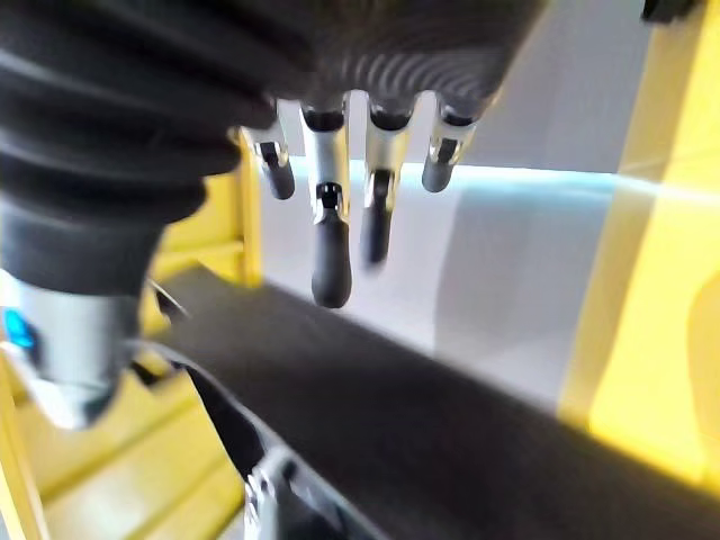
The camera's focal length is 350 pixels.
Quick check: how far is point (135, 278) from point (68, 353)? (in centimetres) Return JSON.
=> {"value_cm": 4.1}
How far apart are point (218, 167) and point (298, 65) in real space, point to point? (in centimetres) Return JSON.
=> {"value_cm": 2.2}
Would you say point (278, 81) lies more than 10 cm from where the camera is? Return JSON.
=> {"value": false}
